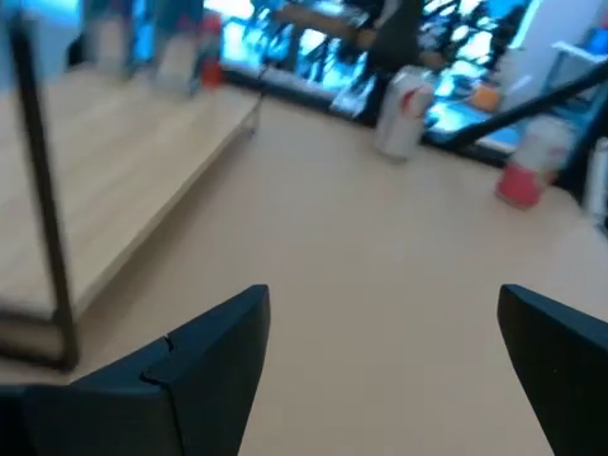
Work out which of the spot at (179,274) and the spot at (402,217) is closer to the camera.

The spot at (179,274)

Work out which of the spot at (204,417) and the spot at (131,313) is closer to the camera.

The spot at (204,417)

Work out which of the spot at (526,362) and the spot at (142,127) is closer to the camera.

The spot at (526,362)

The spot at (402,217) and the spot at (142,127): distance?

About 28.8 centimeters

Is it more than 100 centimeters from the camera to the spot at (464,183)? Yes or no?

No

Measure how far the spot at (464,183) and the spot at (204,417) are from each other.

About 61.9 centimeters

